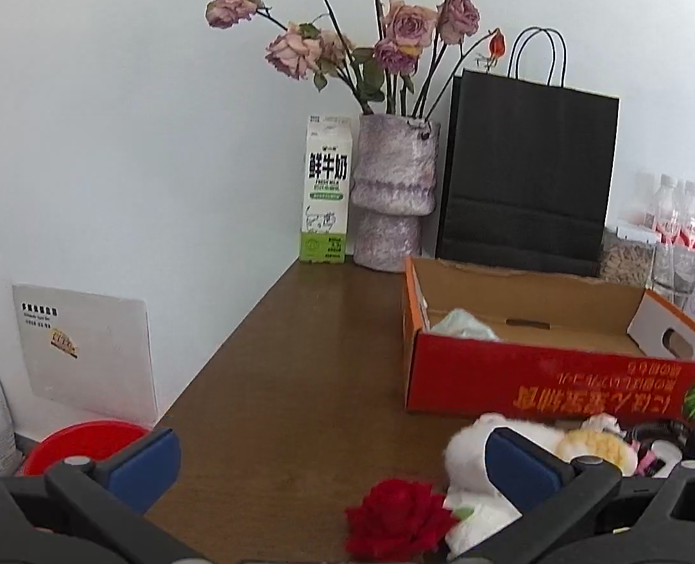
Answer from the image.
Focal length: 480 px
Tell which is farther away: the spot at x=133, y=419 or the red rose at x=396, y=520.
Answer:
The more distant is the spot at x=133, y=419.
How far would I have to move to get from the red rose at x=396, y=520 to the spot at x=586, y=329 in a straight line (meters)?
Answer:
Approximately 0.463 meters.
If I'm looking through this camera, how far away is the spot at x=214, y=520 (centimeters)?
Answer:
24.9 centimeters.
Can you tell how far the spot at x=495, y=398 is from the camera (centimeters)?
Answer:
I'd say 36.5 centimeters.
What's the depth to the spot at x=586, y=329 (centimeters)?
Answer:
I'd say 57.8 centimeters.
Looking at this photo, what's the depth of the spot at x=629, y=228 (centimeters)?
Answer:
Roughly 68.6 centimeters from the viewpoint.
